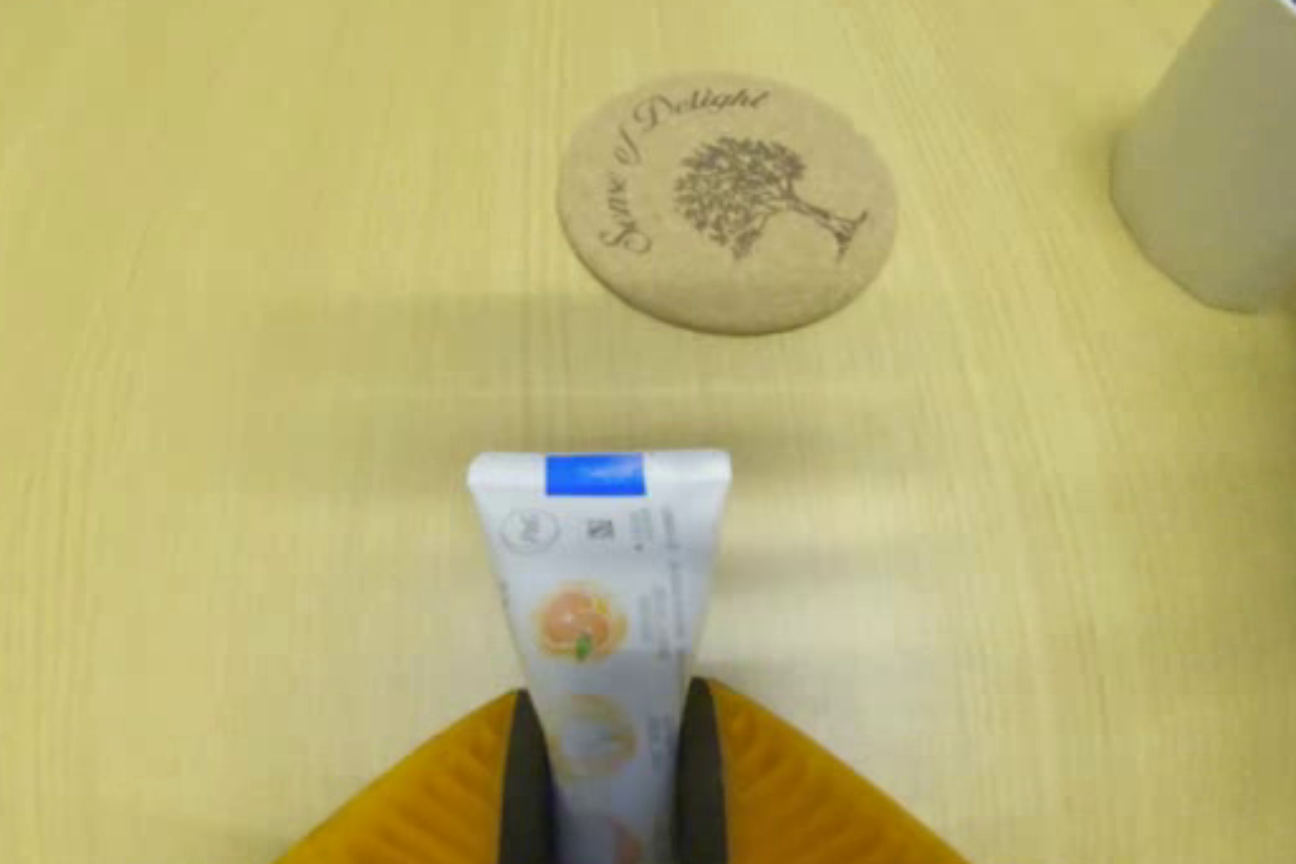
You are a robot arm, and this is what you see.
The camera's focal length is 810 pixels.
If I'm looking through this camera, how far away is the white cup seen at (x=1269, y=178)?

0.162 m.

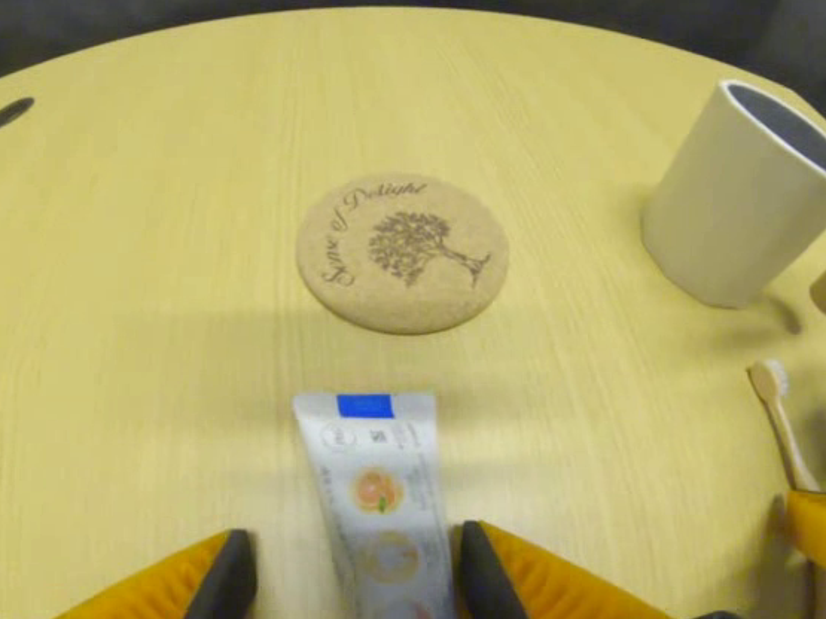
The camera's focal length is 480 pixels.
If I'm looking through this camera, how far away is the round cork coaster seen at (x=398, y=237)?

0.219 m.

